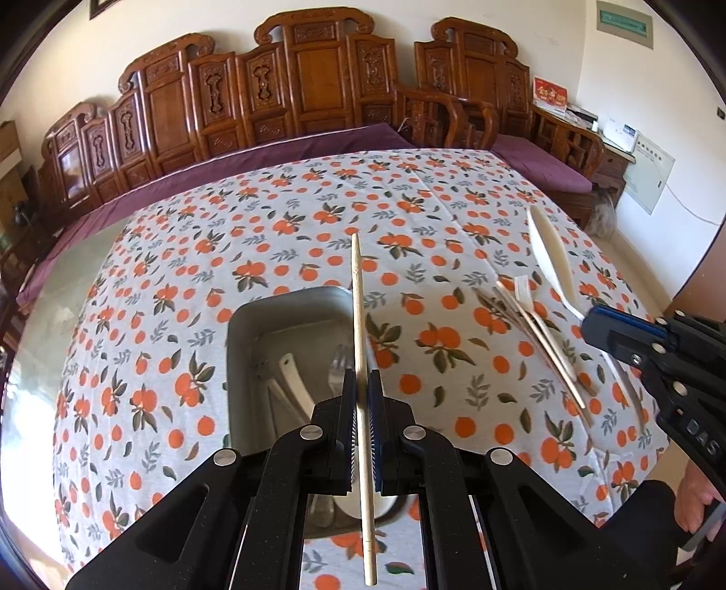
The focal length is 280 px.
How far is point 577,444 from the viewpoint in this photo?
0.20 m

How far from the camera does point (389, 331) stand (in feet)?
0.96

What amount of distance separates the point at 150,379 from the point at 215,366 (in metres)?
0.10

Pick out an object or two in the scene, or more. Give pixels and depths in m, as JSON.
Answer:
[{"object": "pale wooden chopstick", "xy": [359, 309], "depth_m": 0.144}, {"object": "loose utensils", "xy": [545, 343], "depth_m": 0.265}, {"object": "grey metal tray", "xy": [254, 313], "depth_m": 0.259}, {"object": "white spoon", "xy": [295, 386], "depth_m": 0.229}]

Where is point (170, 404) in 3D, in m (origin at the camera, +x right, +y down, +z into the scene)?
(-0.208, 0.104, 0.237)

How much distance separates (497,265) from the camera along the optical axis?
354 millimetres

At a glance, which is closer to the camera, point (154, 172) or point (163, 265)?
point (163, 265)

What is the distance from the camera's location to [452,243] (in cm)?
38.2

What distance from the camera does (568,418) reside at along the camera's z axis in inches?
8.59

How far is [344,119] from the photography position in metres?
1.03

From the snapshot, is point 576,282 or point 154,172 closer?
point 576,282

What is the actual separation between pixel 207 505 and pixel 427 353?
25.1 cm

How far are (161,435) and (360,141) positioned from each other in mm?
1065

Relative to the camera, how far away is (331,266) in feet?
1.16

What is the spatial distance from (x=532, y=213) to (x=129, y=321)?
475 mm

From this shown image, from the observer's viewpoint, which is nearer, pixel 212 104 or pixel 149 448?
pixel 149 448

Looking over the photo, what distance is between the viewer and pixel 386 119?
1059 mm

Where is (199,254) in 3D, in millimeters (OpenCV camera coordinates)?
(-258, -86, 382)
